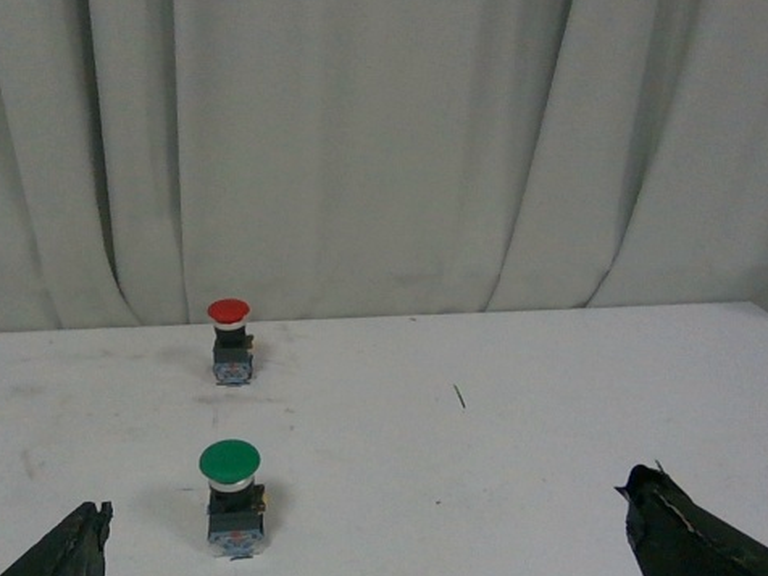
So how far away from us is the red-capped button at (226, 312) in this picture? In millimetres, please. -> 577
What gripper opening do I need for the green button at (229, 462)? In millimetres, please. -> 35
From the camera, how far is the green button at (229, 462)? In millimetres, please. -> 396
